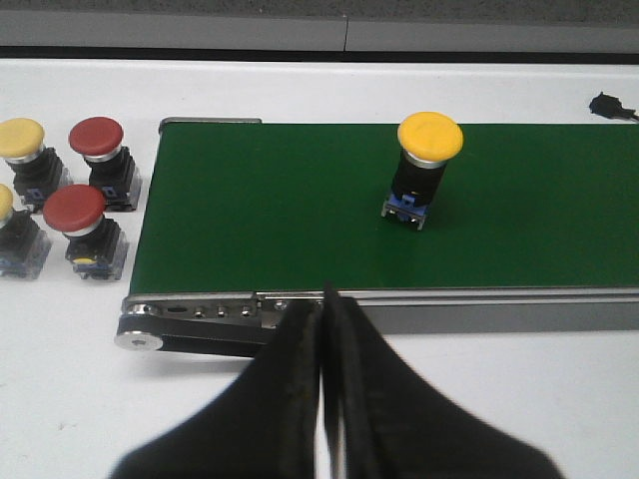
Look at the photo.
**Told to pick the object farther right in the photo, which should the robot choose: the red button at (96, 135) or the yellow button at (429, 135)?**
the yellow button

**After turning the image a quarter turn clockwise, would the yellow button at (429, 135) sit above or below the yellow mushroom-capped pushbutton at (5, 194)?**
below

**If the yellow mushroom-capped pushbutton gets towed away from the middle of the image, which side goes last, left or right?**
right

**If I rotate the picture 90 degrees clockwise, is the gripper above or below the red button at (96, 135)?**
below

